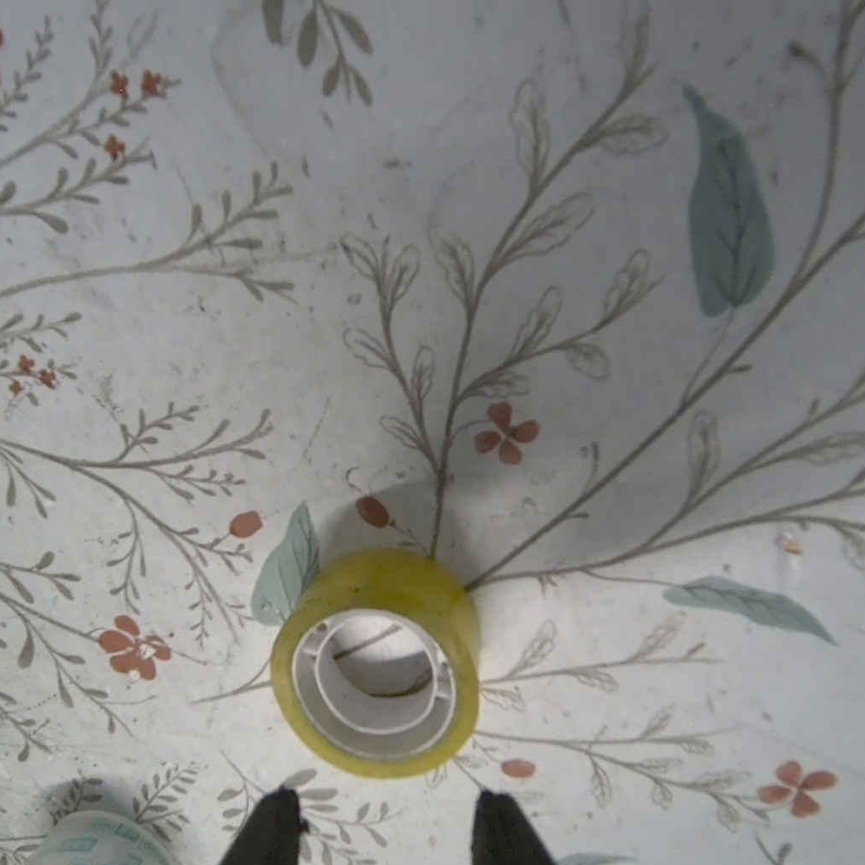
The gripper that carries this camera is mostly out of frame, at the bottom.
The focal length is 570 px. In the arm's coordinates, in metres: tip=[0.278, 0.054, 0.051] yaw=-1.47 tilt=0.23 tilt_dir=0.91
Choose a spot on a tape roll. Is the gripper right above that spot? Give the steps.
Tape roll: pixel (374, 659)
Spot straight below the gripper: (422, 694)
Offset right in the image ~ -0.013 m
Offset up in the image ~ -0.002 m
Image right, in the arm's axes = (cos(yaw), sin(yaw)) = (cos(-1.47), sin(-1.47)) = (0.101, -0.995)
Image up, in the arm's axes = (-sin(yaw), cos(yaw)) = (0.995, 0.101)
Move = offset right * image right + offset up * image up = -0.013 * (0.101, -0.995) + (-0.002) * (0.995, 0.101) = (-0.003, 0.013) m
Goal = tip + move = (0.278, 0.054) + (-0.003, 0.013) = (0.275, 0.067) m
Length of the move = sqrt((-0.003)**2 + 0.013**2) = 0.013 m
Lined up (within 0.02 m)? 0.013 < 0.02, so yes
